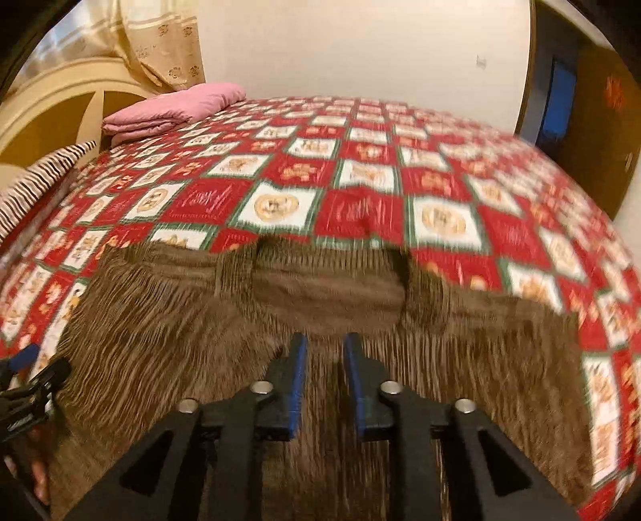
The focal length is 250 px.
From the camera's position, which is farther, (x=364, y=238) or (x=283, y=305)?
(x=364, y=238)

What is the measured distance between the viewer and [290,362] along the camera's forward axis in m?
0.095

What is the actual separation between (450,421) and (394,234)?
0.636 ft

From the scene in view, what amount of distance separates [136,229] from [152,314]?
0.155 m

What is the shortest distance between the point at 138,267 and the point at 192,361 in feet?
0.392

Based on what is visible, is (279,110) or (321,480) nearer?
(321,480)

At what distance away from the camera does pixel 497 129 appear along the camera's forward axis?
2.430 feet

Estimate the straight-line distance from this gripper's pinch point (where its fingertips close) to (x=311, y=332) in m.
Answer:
0.032

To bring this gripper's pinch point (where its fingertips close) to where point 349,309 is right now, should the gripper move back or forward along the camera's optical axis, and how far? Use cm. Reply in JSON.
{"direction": "forward", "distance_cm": 4.0}

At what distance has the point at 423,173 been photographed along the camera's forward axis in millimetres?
320

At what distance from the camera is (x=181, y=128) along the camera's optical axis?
60.6cm

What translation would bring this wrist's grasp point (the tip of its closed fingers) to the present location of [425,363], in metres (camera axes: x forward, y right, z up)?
(0.006, 0.062, -0.018)

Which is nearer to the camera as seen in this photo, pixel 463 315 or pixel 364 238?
pixel 463 315

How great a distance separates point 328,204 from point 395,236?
87 mm

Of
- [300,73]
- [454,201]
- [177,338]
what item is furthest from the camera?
[300,73]

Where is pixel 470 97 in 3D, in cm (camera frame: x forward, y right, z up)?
(121.8, 110.0, 131.9)

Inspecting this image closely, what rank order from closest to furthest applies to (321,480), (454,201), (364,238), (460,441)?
(460,441) < (321,480) < (364,238) < (454,201)

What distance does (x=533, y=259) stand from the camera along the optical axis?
19.8 centimetres

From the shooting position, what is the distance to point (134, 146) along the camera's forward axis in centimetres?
57.4

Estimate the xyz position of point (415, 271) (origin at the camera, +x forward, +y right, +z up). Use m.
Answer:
(0.173, 0.069, 0.003)

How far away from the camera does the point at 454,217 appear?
0.242 m

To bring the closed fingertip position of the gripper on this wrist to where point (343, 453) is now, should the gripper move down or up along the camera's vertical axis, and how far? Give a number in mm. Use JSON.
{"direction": "down", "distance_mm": 58}

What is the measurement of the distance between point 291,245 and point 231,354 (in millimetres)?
109

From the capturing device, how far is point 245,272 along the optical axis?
193 mm

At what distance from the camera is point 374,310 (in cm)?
16.6

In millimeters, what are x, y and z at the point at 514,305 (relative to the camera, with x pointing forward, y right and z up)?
(148, 149, -23)

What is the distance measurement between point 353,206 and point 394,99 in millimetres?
1695
